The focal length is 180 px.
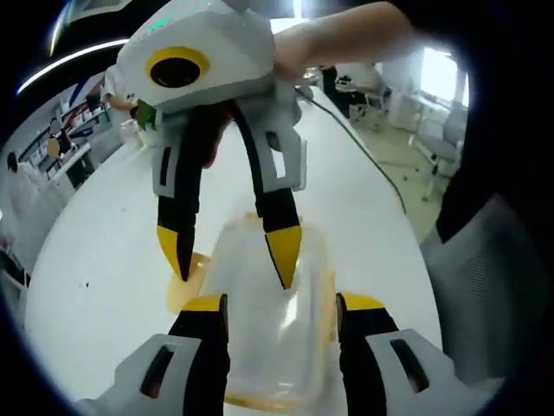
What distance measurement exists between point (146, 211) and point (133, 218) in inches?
1.47

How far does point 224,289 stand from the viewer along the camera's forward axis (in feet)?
0.674

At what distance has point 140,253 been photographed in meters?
0.237

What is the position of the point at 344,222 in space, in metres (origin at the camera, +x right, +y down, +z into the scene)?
(0.097, 0.022, 0.276)

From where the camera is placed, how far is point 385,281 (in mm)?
200

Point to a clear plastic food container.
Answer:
(264,312)

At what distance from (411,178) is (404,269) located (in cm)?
190.4

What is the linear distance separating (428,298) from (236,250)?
28.3 centimetres

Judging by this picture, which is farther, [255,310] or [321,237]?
[321,237]

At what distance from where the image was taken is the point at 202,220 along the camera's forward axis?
0.948ft

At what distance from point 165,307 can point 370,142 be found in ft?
8.644

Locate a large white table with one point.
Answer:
(105, 251)

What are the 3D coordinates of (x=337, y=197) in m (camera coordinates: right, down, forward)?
(0.098, -0.020, 0.317)

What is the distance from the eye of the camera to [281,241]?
0.109 metres

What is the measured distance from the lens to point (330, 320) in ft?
0.571

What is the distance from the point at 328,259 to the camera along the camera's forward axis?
0.232 m

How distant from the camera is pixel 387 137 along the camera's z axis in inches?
92.95

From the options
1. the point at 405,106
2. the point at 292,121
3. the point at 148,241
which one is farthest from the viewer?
the point at 405,106

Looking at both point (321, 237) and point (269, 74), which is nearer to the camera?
point (269, 74)
